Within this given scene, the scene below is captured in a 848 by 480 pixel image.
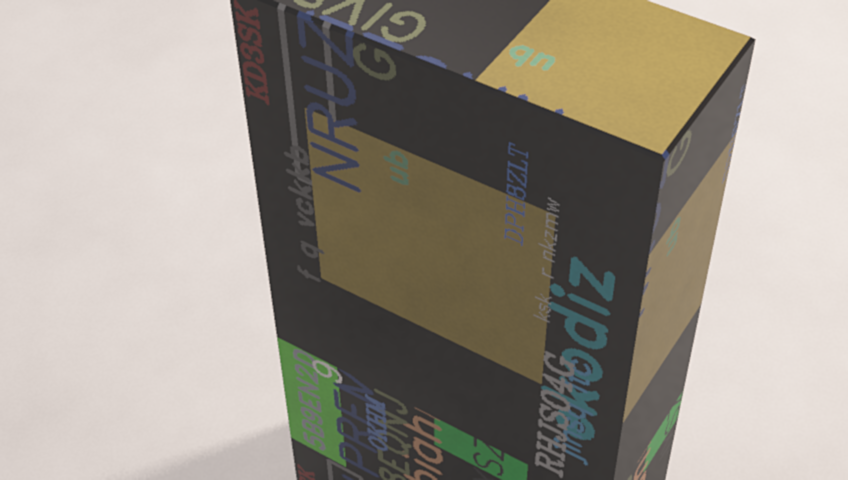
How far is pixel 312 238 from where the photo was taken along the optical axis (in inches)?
11.78

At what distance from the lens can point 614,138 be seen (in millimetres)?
230

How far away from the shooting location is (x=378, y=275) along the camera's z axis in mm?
294

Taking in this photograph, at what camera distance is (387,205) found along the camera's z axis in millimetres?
276

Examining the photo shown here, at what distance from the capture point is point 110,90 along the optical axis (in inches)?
19.69

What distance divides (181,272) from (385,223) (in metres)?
0.173

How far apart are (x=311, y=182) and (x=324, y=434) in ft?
0.302

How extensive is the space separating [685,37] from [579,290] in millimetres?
51

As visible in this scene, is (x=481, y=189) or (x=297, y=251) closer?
(x=481, y=189)

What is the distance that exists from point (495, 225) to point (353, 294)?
54 mm

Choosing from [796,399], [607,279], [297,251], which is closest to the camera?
[607,279]

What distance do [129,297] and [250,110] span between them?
16.6cm

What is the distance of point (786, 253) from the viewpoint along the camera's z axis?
44.1 cm

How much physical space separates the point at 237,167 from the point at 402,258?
0.647 ft

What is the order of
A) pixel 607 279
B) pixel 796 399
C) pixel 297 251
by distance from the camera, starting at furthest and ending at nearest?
1. pixel 796 399
2. pixel 297 251
3. pixel 607 279

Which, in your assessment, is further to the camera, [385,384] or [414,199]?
[385,384]

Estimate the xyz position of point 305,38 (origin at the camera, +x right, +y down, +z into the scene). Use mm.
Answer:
(-22, -38, 257)

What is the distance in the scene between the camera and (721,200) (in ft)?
0.909

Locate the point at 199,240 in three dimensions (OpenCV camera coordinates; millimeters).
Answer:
(-73, 0, 448)

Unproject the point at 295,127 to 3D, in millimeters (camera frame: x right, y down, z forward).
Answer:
(-26, -23, 277)

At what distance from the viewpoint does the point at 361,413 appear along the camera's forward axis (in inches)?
13.25

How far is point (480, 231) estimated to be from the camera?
26.5cm
